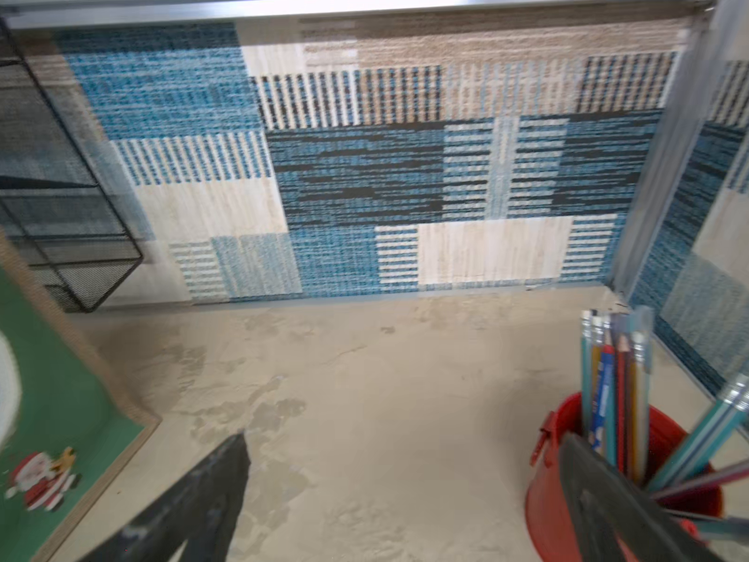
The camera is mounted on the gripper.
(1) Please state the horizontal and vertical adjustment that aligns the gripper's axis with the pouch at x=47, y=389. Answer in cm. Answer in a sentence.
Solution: Move 32.3cm to the left and 12.3cm down.
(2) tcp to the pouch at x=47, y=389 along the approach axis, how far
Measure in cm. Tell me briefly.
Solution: Around 14.8cm forward.
